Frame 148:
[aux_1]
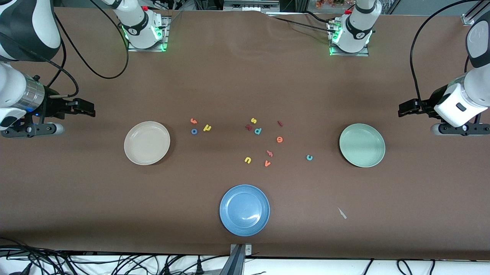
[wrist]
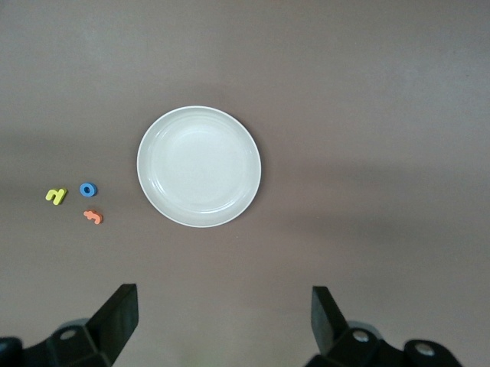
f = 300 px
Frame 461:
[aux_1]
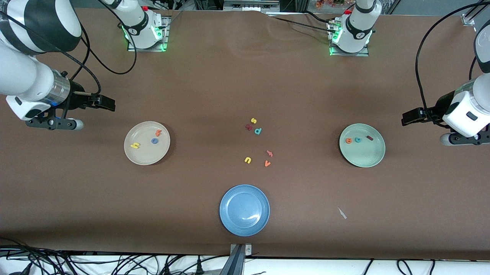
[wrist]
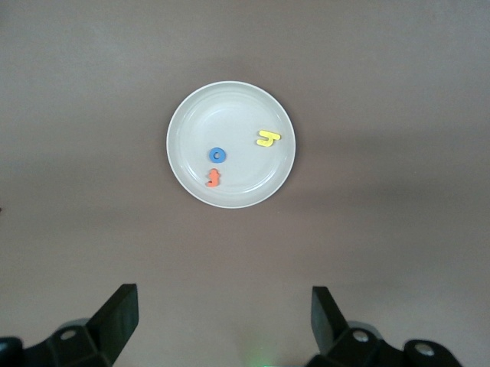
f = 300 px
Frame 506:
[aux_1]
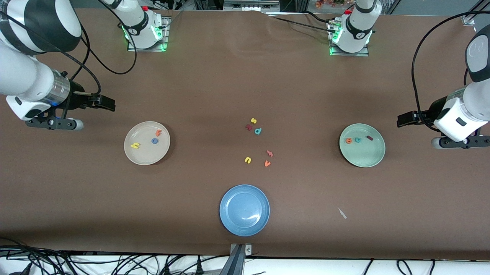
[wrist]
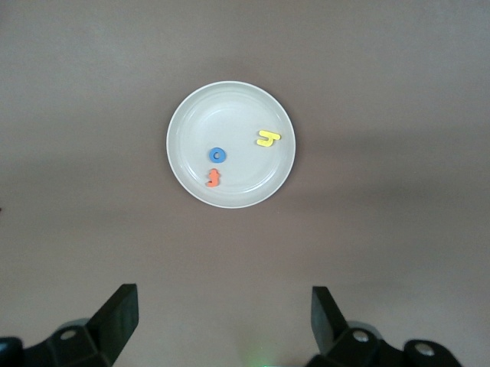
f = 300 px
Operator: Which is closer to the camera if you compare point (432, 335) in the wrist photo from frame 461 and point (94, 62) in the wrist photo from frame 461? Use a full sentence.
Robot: Weighing point (432, 335) in the wrist photo from frame 461 against point (94, 62) in the wrist photo from frame 461 for camera distance, the nearer is point (94, 62) in the wrist photo from frame 461.
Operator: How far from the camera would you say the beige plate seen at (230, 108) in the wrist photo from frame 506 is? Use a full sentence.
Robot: The beige plate seen at (230, 108) in the wrist photo from frame 506 lies at roughly 17.8 inches from the camera.
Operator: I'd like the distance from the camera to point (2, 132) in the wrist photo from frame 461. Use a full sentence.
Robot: The depth of point (2, 132) in the wrist photo from frame 461 is 18.9 inches.
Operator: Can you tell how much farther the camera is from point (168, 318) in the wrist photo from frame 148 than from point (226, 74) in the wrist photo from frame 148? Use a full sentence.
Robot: The distance from the camera to point (168, 318) in the wrist photo from frame 148 exceeds that to point (226, 74) in the wrist photo from frame 148 by 5.1 inches.
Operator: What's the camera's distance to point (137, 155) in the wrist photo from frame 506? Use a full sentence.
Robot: The image puts point (137, 155) in the wrist photo from frame 506 at a depth of 19.2 inches.
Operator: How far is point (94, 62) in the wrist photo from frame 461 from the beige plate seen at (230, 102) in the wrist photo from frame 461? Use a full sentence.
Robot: The segment joining point (94, 62) in the wrist photo from frame 461 and the beige plate seen at (230, 102) in the wrist photo from frame 461 has a length of 8.4 inches.
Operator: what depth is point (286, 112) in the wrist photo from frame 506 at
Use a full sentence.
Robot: Point (286, 112) in the wrist photo from frame 506 is at a depth of 18.1 inches.
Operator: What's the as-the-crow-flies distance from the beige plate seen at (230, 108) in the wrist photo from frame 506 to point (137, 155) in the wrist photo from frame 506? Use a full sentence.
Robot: The real-world distance between the beige plate seen at (230, 108) in the wrist photo from frame 506 and point (137, 155) in the wrist photo from frame 506 is approximately 6.8 inches.
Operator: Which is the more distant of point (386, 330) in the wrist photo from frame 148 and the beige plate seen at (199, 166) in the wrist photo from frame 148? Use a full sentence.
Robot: As for point (386, 330) in the wrist photo from frame 148 and the beige plate seen at (199, 166) in the wrist photo from frame 148, the farther away is point (386, 330) in the wrist photo from frame 148.
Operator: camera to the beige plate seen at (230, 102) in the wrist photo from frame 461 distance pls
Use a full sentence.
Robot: The z-distance from the camera to the beige plate seen at (230, 102) in the wrist photo from frame 461 is 17.6 inches.
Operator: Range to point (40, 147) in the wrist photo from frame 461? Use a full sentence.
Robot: The range from the camera to point (40, 147) in the wrist photo from frame 461 is 19.2 inches.
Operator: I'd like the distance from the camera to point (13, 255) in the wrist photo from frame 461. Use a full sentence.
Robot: The distance between the lens and point (13, 255) in the wrist photo from frame 461 is 21.7 inches.
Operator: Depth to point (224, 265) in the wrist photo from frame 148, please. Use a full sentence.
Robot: Point (224, 265) in the wrist photo from frame 148 has a depth from the camera of 21.4 inches.
